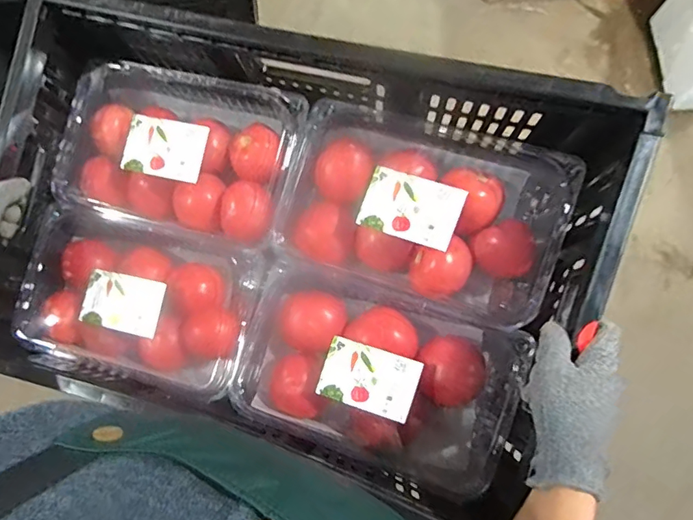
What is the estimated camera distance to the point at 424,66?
46.8 cm

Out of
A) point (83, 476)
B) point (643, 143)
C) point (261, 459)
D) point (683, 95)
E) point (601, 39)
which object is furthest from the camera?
point (601, 39)

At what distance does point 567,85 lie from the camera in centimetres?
44.3

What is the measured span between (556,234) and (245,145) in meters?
0.33

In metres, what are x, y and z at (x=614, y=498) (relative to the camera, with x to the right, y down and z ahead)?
(0.823, 0.753, 1.563)

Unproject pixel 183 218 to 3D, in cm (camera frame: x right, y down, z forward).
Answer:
(-19.1, -4.6, 55.4)

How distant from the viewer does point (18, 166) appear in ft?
1.63

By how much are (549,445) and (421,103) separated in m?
0.33

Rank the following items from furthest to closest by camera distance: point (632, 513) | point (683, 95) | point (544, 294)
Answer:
1. point (683, 95)
2. point (632, 513)
3. point (544, 294)

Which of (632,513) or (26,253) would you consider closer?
(26,253)

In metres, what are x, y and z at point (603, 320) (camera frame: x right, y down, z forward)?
(0.202, 0.052, 0.419)

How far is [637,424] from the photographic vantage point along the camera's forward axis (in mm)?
1638

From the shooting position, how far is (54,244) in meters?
0.55

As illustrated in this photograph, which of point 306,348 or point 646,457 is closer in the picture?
point 306,348

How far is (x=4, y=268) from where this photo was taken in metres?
0.51

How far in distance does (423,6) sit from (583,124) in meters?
1.75

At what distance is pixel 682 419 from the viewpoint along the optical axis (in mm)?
1574

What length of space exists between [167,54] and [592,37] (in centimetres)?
187.0

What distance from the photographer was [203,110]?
1.958ft

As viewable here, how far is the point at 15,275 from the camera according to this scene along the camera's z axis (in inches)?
20.64

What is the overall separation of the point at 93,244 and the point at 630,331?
1.68m

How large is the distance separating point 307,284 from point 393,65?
0.23 metres

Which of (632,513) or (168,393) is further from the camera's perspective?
(632,513)
